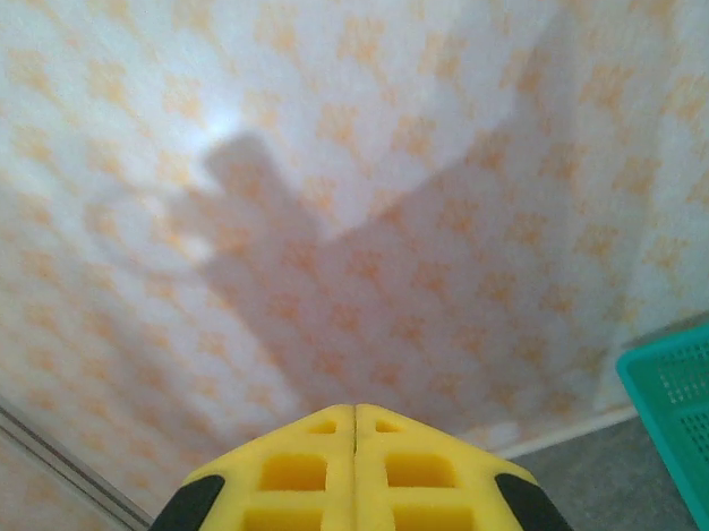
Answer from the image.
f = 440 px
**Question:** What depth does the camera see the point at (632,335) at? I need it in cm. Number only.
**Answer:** 63.9

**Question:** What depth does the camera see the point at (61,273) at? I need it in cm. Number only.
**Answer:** 66.1

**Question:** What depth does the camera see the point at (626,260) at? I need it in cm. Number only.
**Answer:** 58.7

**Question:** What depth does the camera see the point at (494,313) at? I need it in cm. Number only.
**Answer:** 64.0

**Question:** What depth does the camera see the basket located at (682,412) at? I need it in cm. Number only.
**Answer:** 61.9

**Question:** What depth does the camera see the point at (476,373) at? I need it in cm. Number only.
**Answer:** 69.1

